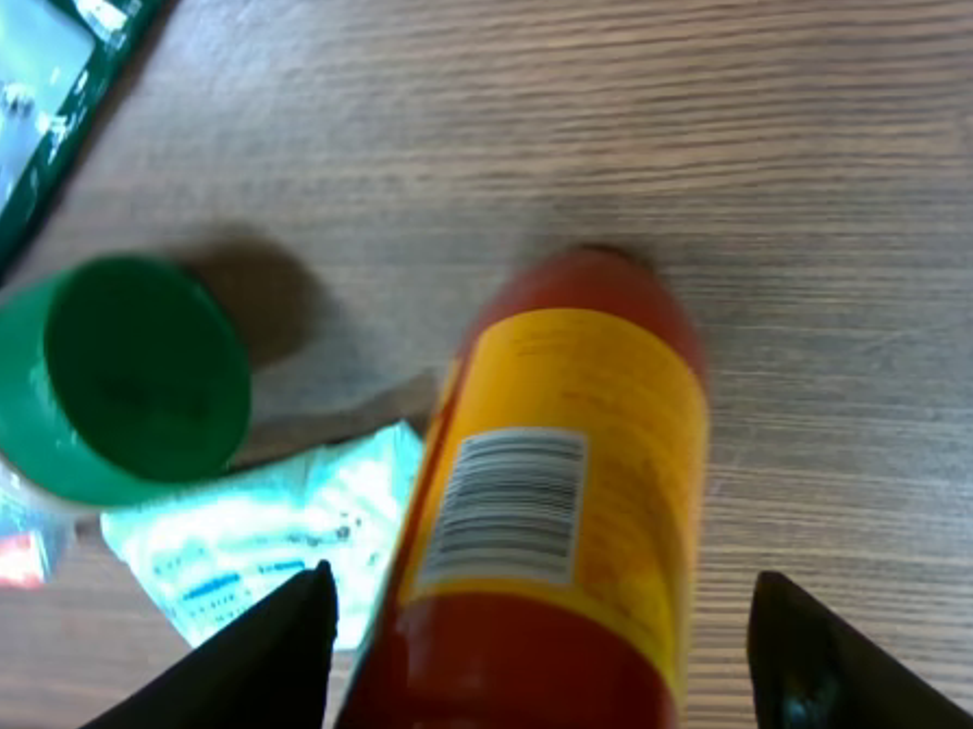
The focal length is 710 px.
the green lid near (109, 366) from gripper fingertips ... 14 centimeters
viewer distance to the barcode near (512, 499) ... 11 centimeters
